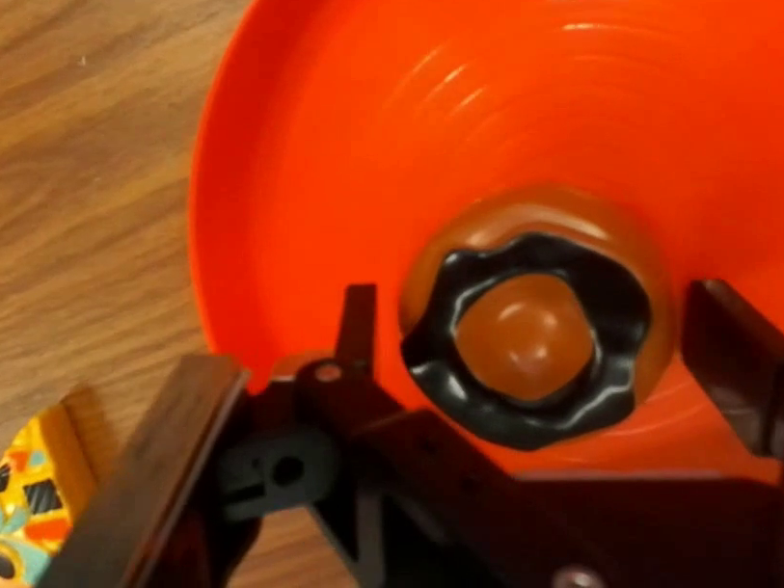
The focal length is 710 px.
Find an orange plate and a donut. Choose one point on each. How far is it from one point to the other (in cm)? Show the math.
Orange plate: at (315, 183), depth ~ 18.6 cm
Donut: at (533, 337), depth ~ 15.1 cm
Gap in the image plane ~ 6.3 cm
Depth gap = 18.6 - 15.1 = 3.5 cm
Distance = sqrt(gap in the image plane**2 + depth gap**2) = sqrt(6.3**2 + 3.5**2) = 7.2 cm
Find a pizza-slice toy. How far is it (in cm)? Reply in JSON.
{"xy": [18, 507], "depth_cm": 21.0}
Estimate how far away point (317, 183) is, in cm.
18.6
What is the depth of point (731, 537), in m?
0.087
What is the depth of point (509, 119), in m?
0.174
